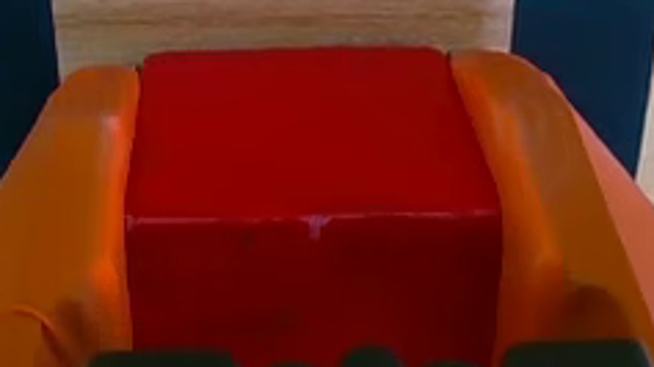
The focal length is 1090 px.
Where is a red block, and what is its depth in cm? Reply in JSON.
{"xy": [315, 213], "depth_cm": 11.2}
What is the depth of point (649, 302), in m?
0.093
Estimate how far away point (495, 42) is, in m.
0.148
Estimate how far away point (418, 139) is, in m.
0.123
